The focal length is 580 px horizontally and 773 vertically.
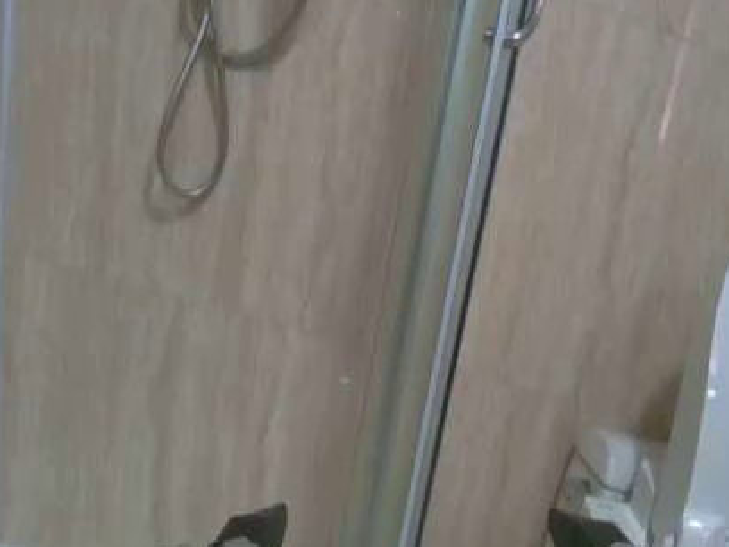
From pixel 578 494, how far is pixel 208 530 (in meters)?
0.74

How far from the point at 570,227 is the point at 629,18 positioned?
32.7 centimetres

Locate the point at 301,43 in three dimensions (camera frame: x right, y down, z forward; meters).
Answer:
(-0.116, -0.318, 1.116)

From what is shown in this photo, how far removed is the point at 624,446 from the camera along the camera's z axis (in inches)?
43.43

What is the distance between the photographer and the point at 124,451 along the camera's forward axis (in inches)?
45.59

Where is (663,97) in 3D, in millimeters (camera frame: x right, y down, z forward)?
(615, -270, 1191)

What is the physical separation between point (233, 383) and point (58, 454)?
354mm

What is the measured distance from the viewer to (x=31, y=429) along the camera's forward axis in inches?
44.84

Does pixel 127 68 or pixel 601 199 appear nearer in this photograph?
pixel 127 68

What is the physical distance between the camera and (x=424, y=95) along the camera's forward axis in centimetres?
114.3

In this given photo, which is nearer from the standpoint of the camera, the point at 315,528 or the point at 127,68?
the point at 127,68

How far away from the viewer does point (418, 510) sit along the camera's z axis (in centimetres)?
81.6

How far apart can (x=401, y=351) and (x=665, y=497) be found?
1.588ft

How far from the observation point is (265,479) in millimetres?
1183

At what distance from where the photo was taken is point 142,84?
1095 mm

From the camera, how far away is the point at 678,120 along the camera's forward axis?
47.17 inches

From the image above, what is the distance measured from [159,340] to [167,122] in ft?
1.01

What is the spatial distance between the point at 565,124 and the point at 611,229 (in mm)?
194

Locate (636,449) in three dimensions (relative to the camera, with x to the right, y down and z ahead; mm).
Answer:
(533, 257, 1101)

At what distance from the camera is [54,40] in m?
1.07
